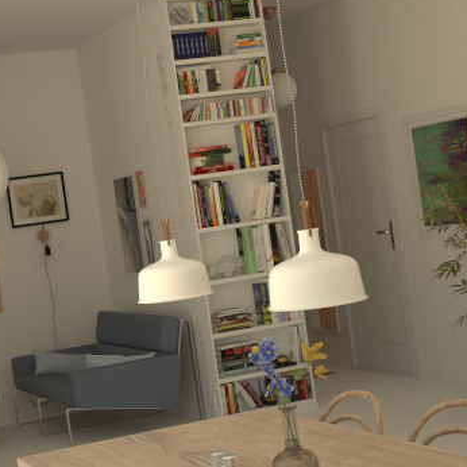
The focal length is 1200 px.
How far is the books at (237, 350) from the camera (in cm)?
814.7
